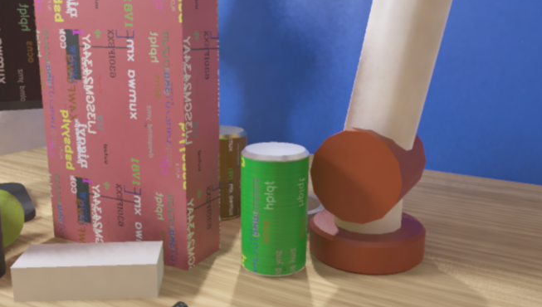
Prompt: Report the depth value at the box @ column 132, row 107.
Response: 20.4 in

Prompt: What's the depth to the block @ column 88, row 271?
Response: 18.2 in

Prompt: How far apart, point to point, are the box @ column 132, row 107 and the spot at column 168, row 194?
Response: 3.6 in

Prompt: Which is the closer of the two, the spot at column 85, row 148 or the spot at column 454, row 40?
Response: the spot at column 85, row 148

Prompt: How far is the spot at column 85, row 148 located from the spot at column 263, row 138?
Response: 22.0 in

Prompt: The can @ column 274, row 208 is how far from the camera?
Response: 19.5 in

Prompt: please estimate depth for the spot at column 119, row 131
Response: 21.0 in

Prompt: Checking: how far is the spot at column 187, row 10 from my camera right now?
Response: 18.8 in

